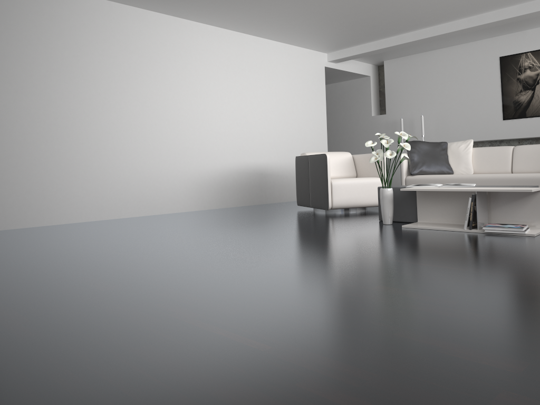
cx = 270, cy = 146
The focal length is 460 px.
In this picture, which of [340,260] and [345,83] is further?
[345,83]

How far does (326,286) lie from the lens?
6.47 ft

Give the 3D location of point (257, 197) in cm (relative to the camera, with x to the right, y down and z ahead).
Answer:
(-18, 74, 677)

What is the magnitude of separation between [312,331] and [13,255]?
2371 millimetres

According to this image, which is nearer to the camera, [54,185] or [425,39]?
[54,185]

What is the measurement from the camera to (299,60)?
7.59 m

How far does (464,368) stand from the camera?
1138mm

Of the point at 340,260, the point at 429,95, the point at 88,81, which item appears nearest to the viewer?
the point at 340,260

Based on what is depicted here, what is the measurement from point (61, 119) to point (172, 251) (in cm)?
268

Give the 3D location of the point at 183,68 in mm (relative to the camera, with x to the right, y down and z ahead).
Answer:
(-1121, -1007, 5998)

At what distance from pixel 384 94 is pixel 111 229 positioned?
6348 millimetres

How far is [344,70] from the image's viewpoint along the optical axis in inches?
332

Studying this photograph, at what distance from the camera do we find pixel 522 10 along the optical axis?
5.86 m

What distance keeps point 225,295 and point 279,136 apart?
5354mm

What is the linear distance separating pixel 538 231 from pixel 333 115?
6.59 m

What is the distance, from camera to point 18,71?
4628 millimetres

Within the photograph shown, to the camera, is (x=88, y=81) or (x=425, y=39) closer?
(x=88, y=81)

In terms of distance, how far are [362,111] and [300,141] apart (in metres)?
2.21

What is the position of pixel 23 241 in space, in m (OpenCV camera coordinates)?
(-1.91, 0.74, 3.61)

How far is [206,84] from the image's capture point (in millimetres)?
6246

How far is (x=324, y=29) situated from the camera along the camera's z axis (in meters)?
6.68

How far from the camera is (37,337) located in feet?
4.76

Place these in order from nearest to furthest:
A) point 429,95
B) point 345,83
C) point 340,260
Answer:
point 340,260 → point 429,95 → point 345,83
